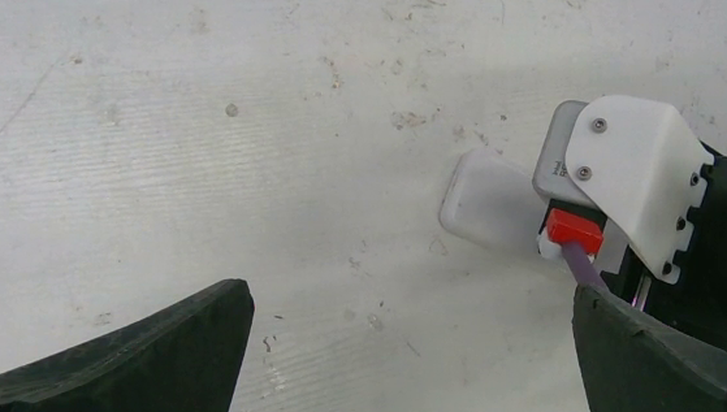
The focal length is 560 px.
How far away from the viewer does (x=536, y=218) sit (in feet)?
1.146

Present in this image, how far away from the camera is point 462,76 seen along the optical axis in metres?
0.355

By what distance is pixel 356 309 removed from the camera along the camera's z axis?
13.09 inches

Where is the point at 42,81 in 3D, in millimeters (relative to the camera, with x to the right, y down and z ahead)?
(-158, -62, 300)

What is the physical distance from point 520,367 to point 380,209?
140 mm

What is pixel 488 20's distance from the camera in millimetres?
361

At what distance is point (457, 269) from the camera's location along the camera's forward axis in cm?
34.8

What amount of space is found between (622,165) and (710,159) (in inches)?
2.27

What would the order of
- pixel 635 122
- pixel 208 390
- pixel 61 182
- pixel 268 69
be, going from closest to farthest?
pixel 208 390, pixel 635 122, pixel 61 182, pixel 268 69

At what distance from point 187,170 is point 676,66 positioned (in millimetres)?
347

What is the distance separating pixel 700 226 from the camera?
0.741 feet

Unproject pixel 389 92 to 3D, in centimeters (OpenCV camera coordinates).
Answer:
(1.7, -6.8, 34.3)

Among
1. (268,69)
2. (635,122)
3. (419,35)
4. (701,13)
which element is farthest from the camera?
(701,13)

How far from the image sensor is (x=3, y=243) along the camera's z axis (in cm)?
29.3

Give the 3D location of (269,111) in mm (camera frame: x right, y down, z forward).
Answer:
(-51, -53, 325)

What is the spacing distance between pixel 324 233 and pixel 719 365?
10.24 inches

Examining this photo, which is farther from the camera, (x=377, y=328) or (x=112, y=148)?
(x=377, y=328)

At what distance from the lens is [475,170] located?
34.0cm

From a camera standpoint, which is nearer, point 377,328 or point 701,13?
point 377,328

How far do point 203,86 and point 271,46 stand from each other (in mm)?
44

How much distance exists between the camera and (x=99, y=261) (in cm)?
30.2

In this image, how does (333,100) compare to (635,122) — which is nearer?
(635,122)

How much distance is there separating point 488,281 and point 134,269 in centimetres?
20.4
